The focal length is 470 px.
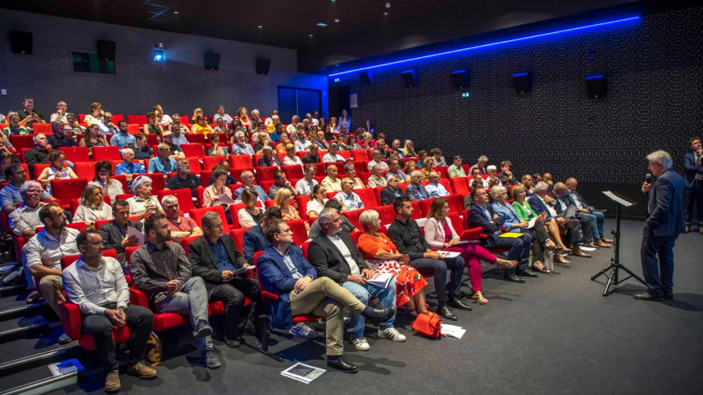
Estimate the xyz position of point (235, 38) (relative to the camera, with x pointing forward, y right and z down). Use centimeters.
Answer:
(1177, -288, -397)

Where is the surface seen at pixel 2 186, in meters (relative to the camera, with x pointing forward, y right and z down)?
(4.93, -3.64, -0.12)

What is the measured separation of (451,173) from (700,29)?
4560mm

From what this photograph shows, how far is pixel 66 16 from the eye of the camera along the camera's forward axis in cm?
945

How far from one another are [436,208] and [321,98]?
10430 mm

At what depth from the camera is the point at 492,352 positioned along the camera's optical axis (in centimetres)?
314

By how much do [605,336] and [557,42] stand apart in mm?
7473

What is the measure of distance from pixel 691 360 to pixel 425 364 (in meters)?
1.66

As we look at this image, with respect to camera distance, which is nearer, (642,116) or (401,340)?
(401,340)

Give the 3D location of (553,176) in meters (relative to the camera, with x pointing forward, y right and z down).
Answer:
(9.52, 4.06, -0.41)

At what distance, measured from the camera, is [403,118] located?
480 inches

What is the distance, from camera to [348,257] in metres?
3.64

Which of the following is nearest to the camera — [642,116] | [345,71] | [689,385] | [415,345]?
[689,385]

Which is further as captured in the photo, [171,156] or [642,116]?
[642,116]

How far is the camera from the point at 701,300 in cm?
407

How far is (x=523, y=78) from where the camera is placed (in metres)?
9.60

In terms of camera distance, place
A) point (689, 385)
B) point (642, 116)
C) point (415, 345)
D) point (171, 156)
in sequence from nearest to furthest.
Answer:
point (689, 385) < point (415, 345) < point (171, 156) < point (642, 116)

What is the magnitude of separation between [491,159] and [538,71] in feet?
6.65

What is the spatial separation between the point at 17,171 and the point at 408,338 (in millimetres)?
4039

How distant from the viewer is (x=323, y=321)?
388cm

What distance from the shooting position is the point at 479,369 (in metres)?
2.90

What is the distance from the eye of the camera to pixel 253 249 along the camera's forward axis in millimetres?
3703

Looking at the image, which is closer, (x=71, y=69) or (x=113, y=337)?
(x=113, y=337)
